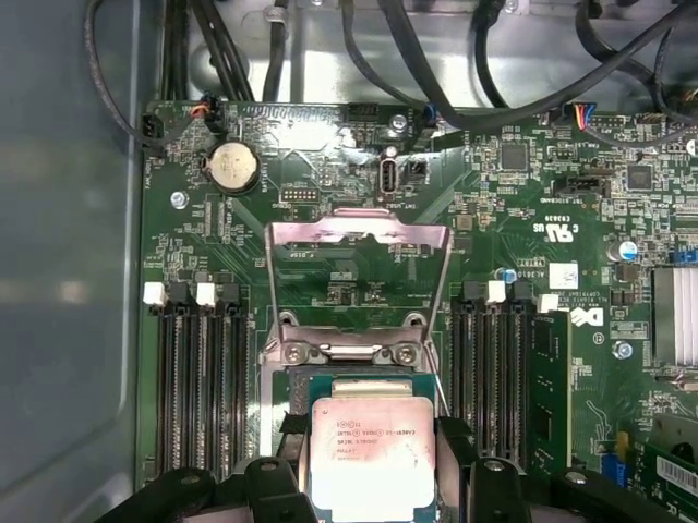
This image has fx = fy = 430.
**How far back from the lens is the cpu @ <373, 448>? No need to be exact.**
approx. 150 mm

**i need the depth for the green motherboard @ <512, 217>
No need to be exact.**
approx. 192 mm

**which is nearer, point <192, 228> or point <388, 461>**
point <388, 461>

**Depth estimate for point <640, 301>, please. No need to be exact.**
approx. 192 mm

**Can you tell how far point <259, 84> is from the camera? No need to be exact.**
approx. 205 mm

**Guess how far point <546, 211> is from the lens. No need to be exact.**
approx. 193 mm

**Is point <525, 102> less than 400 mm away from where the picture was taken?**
yes

